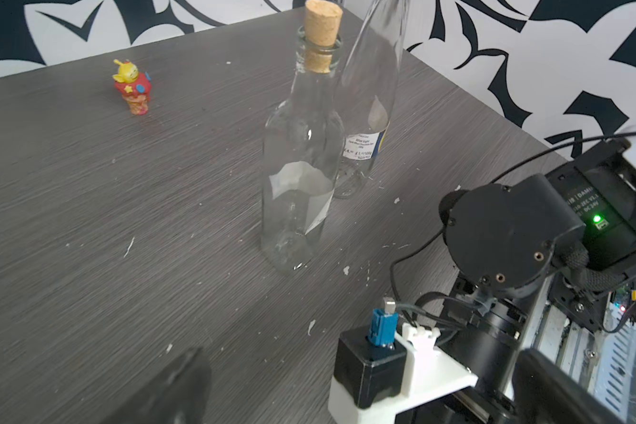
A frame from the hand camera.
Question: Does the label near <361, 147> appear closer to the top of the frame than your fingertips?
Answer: Yes.

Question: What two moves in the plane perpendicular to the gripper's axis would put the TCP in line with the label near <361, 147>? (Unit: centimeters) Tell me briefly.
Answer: It's 0.7cm right and 4.4cm down in the gripper's frame.

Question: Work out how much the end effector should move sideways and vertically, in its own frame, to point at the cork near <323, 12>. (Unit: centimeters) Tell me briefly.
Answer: It's 1.9cm left and 8.9cm up in the gripper's frame.

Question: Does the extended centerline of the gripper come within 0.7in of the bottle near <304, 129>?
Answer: No.

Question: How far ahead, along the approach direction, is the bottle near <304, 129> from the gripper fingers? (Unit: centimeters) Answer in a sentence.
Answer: Moving straight along its axis, the tool tip reaches the level of the bottle near <304, 129> after 16.3cm.

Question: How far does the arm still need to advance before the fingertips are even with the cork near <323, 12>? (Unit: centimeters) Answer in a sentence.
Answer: To be level with the cork near <323, 12>, the gripper must still advance 14.8cm.

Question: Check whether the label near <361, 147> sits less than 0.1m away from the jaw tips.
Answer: No.

